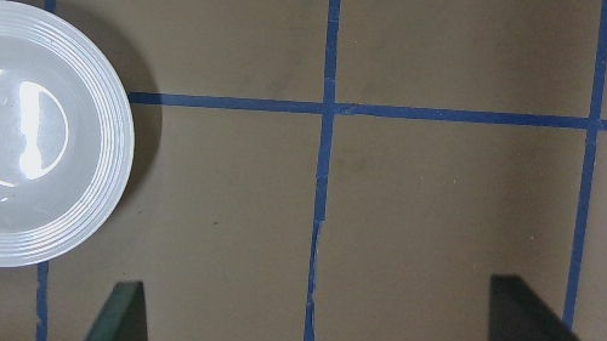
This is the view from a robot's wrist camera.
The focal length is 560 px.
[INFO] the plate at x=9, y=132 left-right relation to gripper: left
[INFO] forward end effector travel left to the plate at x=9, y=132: 12.9 in
